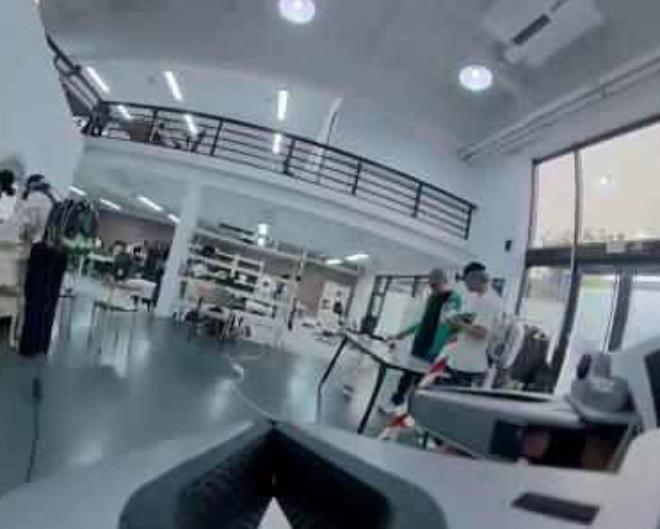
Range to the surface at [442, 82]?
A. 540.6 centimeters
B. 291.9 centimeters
A
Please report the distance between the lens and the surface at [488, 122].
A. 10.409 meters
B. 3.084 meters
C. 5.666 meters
C
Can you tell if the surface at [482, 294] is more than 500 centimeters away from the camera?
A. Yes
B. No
B
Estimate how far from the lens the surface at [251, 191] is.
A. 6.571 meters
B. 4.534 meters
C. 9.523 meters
B
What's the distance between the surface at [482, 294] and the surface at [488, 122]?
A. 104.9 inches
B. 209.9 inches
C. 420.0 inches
B
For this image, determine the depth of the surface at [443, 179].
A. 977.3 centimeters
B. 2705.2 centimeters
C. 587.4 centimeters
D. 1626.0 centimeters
C
